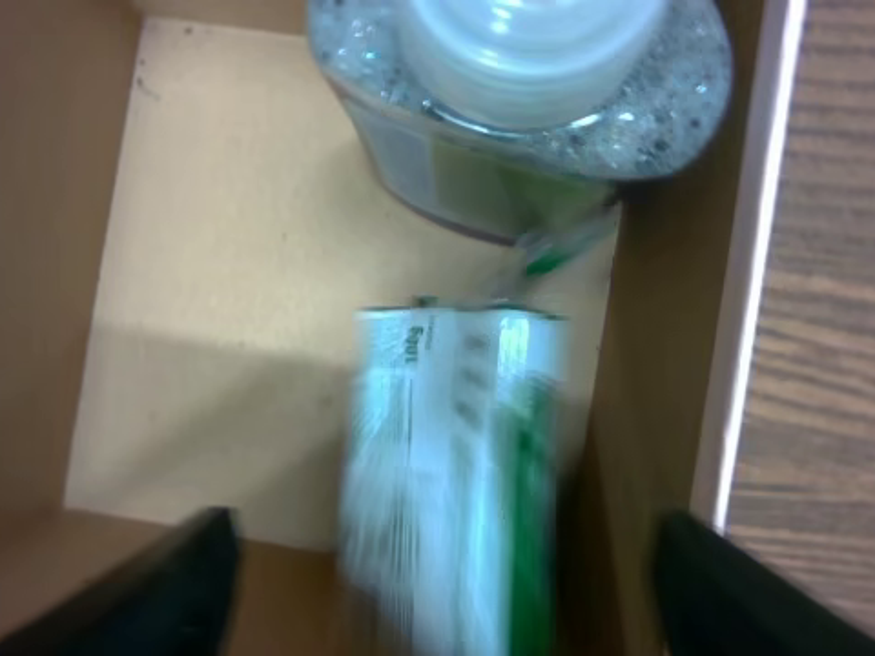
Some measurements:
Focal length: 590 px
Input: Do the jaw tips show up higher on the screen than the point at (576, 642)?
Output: Yes.
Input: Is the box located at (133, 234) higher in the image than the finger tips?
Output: Yes.
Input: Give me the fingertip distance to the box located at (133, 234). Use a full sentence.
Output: The distance separating the box from the fingertips is 0.175 m.
